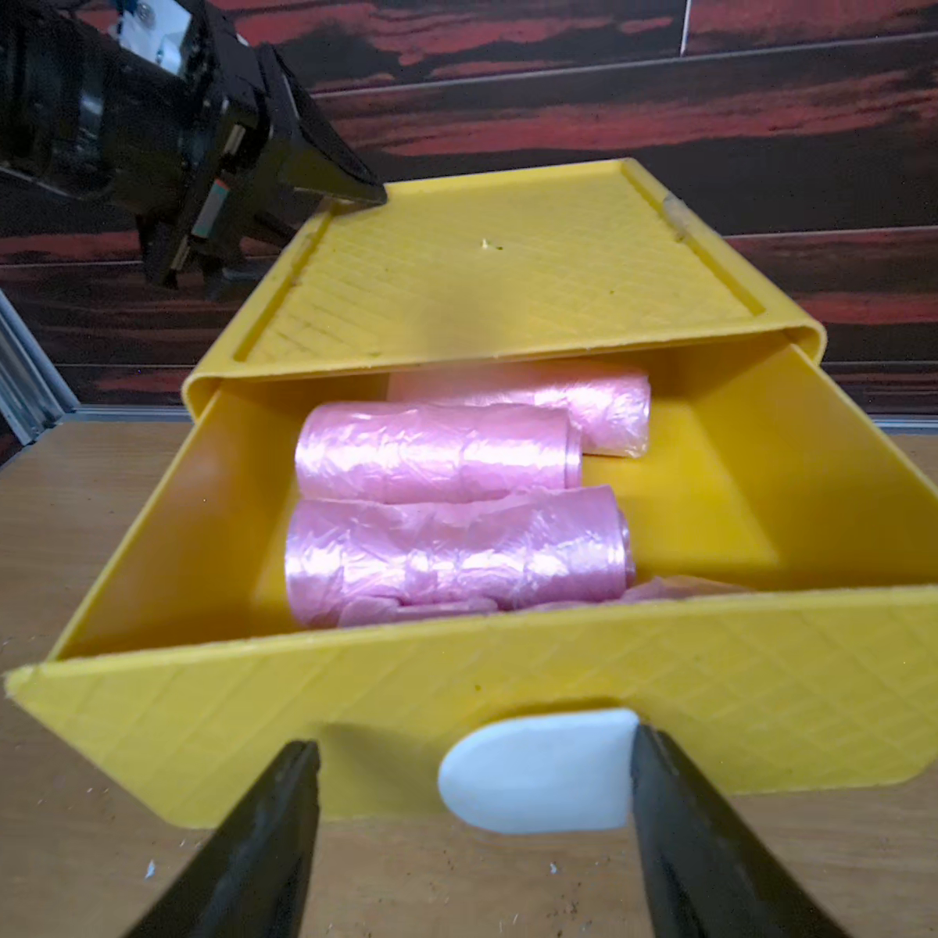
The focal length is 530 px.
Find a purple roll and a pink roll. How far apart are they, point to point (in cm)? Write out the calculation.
Purple roll: pixel (518, 552), depth ~ 13.2 cm
Pink roll: pixel (399, 454), depth ~ 16.2 cm
Gap across the image ~ 4.1 cm
Depth gap = 16.2 - 13.2 = 3.0 cm
Straight-line distance = sqrt(gap across the image**2 + depth gap**2) = sqrt(4.1**2 + 3.0**2) = 5.1 cm
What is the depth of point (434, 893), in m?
0.24
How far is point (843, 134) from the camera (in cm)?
36.3
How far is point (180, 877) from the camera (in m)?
0.07
